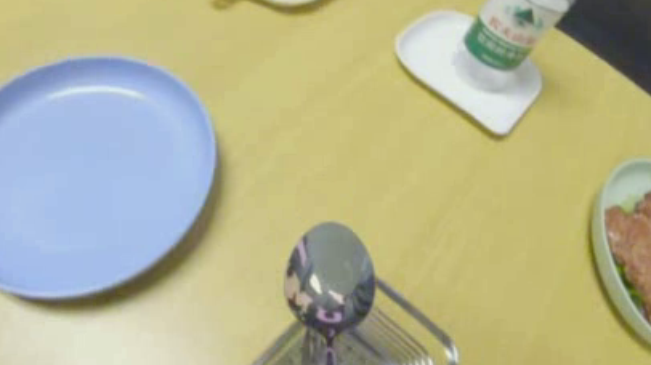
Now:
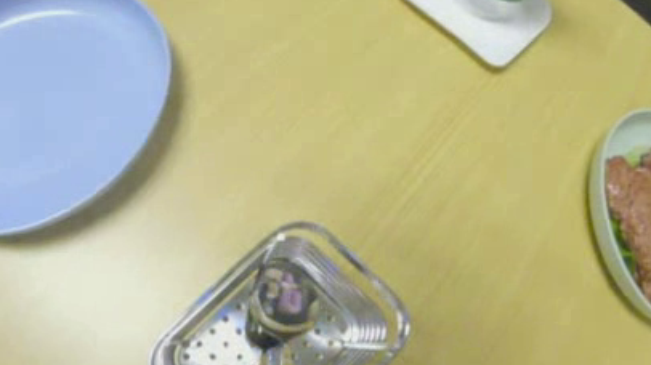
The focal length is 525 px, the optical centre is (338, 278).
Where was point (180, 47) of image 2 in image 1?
[218, 124]
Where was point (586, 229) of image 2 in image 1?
[593, 275]
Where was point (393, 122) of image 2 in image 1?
[414, 190]
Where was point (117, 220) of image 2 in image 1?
[171, 285]
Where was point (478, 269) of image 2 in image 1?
[502, 318]
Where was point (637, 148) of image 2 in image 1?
[631, 196]
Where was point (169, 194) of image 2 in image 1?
[218, 261]
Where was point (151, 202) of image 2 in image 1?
[202, 269]
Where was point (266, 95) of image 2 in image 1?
[299, 169]
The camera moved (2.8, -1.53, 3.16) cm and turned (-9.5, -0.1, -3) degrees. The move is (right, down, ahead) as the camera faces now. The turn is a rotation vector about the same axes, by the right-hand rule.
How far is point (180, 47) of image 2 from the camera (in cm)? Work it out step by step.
In image 1: (218, 124)
Lens distortion: too large to triangulate
Depth ~ 33.9 cm
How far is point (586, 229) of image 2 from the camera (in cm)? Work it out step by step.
In image 1: (593, 275)
Lens distortion: too large to triangulate
Depth ~ 37.7 cm
